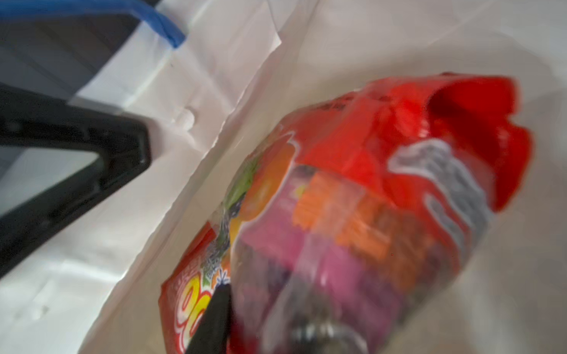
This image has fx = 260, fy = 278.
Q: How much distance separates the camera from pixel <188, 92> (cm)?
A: 8.4 centimetres
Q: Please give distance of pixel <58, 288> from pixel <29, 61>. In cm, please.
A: 50.0 centimetres
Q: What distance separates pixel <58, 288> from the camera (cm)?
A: 8.0 centimetres
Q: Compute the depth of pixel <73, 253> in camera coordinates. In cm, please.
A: 8.0 centimetres
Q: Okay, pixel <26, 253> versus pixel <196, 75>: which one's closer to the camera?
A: pixel <26, 253>
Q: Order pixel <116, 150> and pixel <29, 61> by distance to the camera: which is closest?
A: pixel <116, 150>
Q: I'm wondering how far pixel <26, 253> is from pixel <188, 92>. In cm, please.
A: 6.2 centimetres
